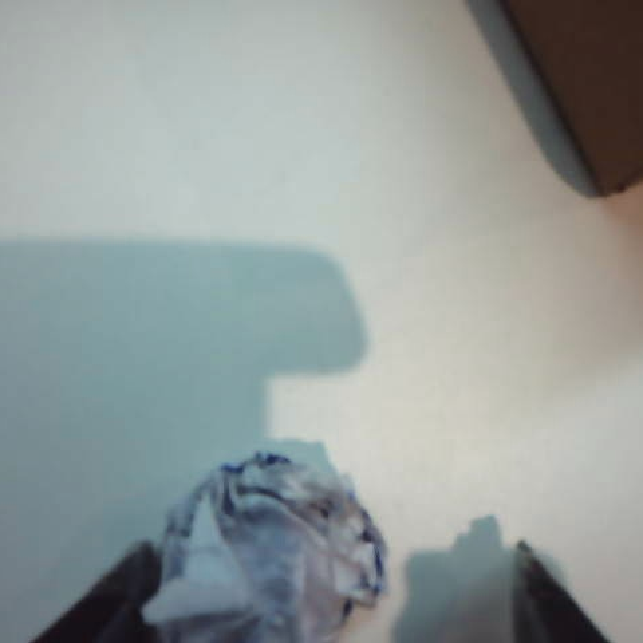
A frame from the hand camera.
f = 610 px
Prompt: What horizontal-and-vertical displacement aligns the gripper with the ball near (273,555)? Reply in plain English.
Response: That's 0.8 cm left and 0.7 cm up.

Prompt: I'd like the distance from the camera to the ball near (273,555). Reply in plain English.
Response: Estimated at 8.9 cm.

